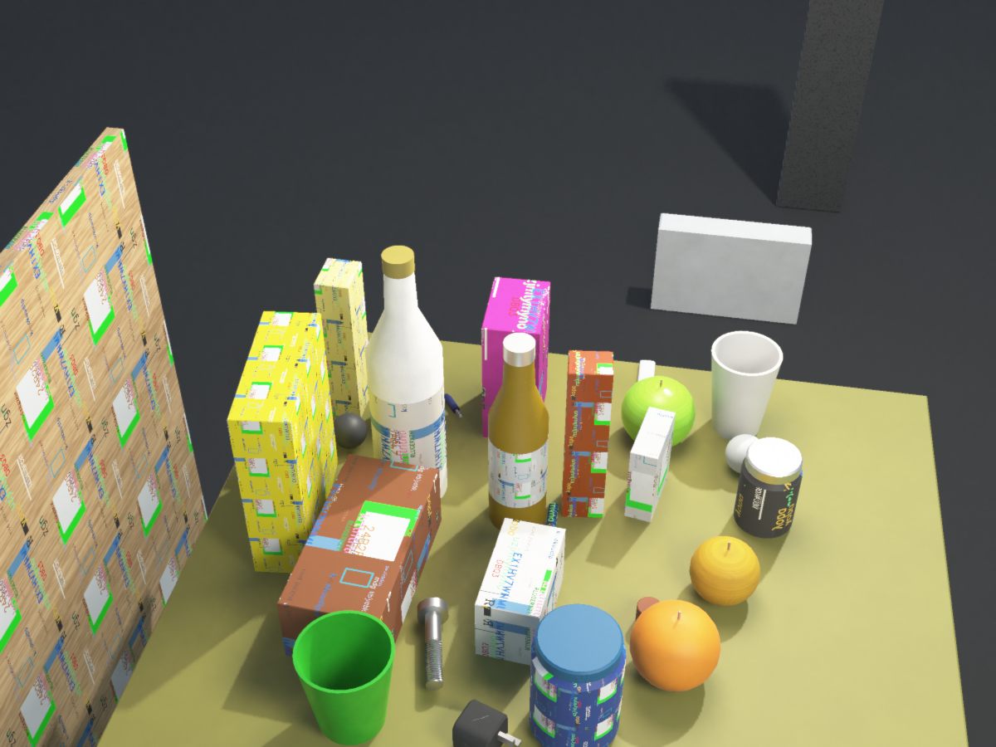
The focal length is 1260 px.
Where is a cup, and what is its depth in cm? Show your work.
Position in the image: (740, 389)
Opposite edges: (747, 332), (747, 433)
Apparent span = 433 - 332 = 101 px
Actual span ≈ 11.2 cm
Depth = focal length × actual span / apparent span = 1260 × 11.2 / 101 = 139.7 cm
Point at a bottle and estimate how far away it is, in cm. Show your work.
Position in the image: (518, 439)
Opposite edges: (488, 431), (548, 431)
Apparent span = 548 - 488 = 60 px
Actual span ≈ 5.8 cm
Depth = focal length × actual span / apparent span = 1260 × 5.8 / 60 = 121.8 cm
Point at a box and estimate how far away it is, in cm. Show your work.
Position in the image: (649, 464)
Opposite edges: (642, 520), (655, 408)
Apparent span = √((655 - 642)² + (520 - 408)²) = 113 px
Actual span ≈ 11.7 cm
Depth = focal length × actual span / apparent span = 1260 × 11.7 / 113 = 130.5 cm
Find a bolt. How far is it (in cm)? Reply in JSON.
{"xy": [432, 622], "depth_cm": 118.9}
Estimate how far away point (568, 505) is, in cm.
131.2
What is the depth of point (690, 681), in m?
1.119
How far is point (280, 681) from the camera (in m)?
1.166
